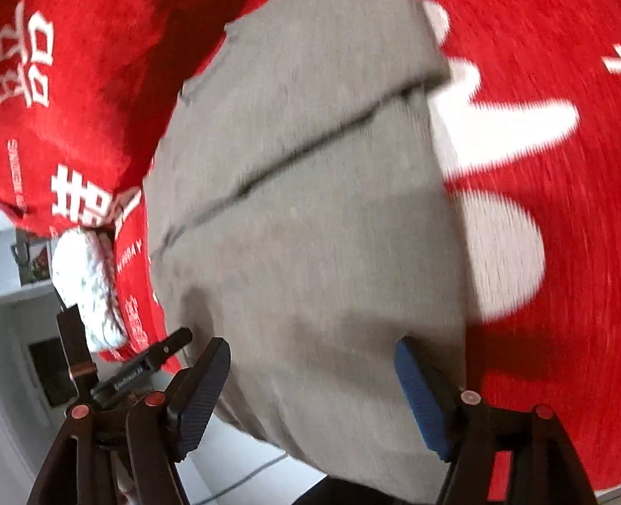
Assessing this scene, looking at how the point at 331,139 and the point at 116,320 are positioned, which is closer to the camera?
the point at 331,139

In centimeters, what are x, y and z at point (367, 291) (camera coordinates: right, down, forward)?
(2.9, 2.0, 14.1)

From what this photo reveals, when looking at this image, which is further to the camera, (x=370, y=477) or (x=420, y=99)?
(x=370, y=477)

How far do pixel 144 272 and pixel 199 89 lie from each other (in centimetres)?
46.3

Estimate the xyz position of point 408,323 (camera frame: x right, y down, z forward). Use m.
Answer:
(0.046, 0.033, 0.125)

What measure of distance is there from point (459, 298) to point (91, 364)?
11.11 inches

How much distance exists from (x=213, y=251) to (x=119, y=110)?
0.983 ft

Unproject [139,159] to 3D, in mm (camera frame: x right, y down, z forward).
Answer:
(-340, -191, 467)

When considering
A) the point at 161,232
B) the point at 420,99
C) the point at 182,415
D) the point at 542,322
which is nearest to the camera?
the point at 182,415

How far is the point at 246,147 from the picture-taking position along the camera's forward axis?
19.8 centimetres

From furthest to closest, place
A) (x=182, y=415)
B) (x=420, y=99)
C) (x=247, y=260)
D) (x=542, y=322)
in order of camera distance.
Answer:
(x=247, y=260) > (x=420, y=99) > (x=542, y=322) > (x=182, y=415)

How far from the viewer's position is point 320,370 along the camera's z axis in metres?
0.166

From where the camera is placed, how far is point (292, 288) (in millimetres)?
178

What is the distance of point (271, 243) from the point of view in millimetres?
190

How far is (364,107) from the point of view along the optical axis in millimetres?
132

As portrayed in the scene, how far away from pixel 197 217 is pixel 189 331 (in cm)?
11.6

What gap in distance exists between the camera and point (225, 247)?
0.771ft

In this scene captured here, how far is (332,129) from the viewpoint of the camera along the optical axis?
0.486 feet

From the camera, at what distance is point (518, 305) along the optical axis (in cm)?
9.5

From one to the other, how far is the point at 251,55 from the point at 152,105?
0.748 feet

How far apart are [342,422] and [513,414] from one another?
5.07 inches

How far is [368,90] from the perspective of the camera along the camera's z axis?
0.127 metres

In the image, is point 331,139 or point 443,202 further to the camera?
point 331,139
